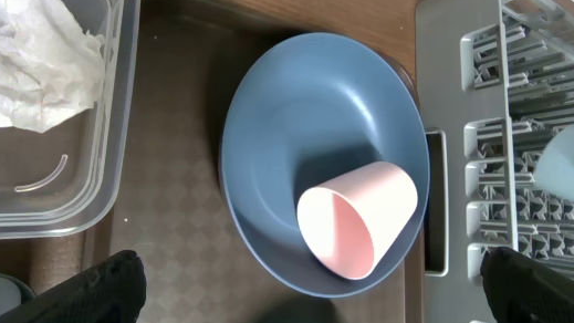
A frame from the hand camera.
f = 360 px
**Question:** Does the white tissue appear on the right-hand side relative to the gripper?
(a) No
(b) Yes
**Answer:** a

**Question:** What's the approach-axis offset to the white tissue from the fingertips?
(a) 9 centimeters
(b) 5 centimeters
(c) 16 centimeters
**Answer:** a

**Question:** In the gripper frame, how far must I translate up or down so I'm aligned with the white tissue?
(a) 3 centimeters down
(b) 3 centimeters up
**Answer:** b

